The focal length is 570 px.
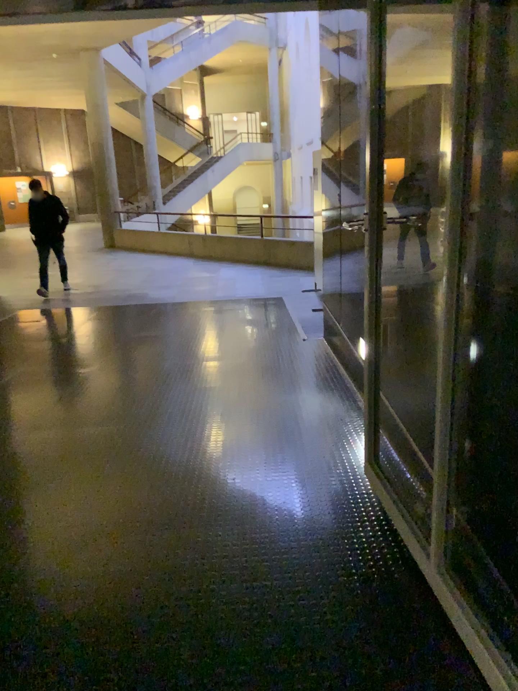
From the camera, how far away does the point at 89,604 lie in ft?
5.85

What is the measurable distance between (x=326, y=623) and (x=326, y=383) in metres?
2.29

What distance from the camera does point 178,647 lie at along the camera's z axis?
1.59m

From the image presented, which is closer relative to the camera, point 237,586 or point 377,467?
point 237,586

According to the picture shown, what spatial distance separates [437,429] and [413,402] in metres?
1.21

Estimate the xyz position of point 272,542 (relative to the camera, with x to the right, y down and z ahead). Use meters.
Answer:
(0.05, 0.74, 2.08)

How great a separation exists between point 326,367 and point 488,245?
9.55 feet

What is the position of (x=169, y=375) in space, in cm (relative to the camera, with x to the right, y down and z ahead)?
(-63, 27, 409)

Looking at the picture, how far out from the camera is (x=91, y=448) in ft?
9.86

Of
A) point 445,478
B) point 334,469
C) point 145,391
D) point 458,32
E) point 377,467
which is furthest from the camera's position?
point 145,391

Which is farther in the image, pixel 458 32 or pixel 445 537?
pixel 445 537

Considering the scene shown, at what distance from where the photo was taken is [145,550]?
2062 millimetres

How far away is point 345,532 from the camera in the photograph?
212 cm

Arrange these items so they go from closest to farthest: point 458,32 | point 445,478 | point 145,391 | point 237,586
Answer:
point 458,32, point 445,478, point 237,586, point 145,391

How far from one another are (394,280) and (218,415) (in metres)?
1.29

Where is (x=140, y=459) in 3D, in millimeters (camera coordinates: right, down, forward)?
(-589, 605, 2863)

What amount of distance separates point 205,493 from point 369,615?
3.20 ft

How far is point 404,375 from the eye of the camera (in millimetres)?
2826

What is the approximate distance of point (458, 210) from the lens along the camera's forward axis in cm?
135

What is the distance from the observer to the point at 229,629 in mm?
1647

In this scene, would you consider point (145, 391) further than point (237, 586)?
Yes

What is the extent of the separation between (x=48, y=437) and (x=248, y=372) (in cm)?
149

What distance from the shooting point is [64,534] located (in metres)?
2.19
